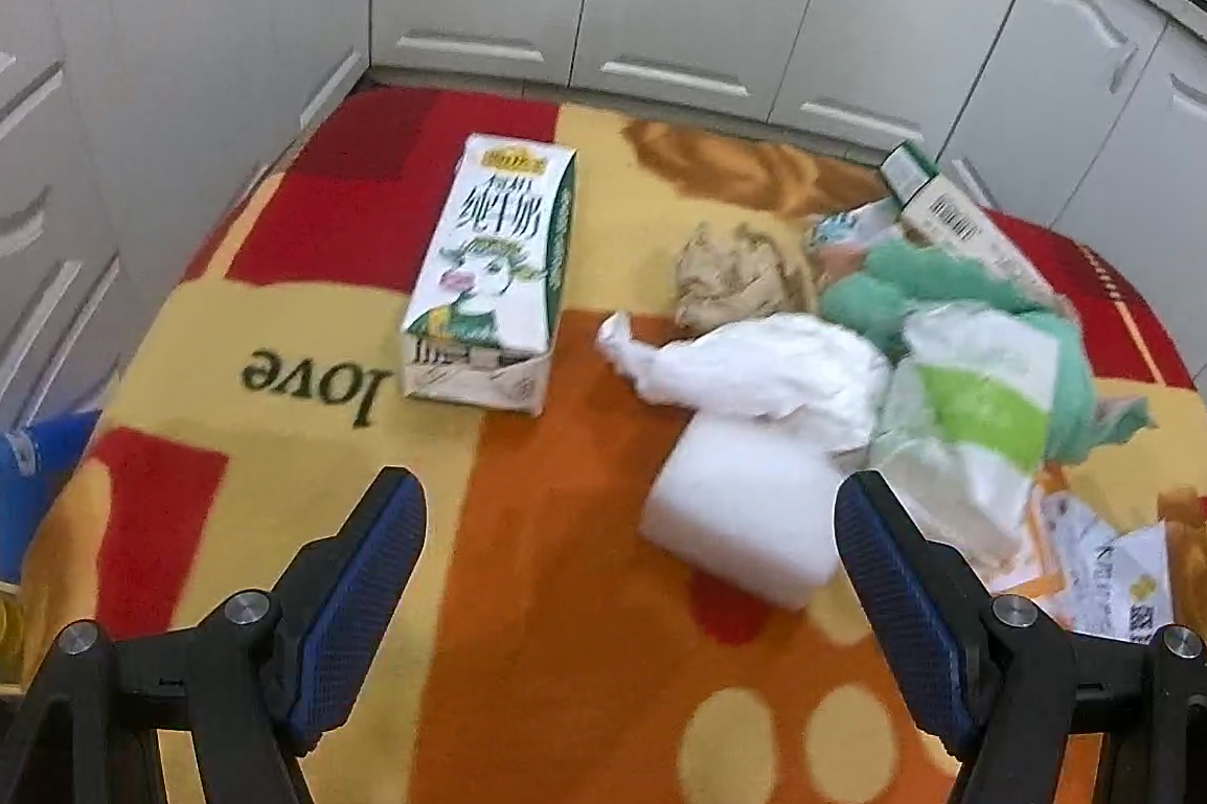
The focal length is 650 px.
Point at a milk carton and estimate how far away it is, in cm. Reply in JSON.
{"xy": [478, 332], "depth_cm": 19.1}
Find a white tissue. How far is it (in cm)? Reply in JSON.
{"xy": [739, 503], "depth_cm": 17.4}
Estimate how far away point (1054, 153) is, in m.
1.030
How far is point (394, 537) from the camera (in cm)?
9.5
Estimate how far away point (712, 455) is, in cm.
18.3
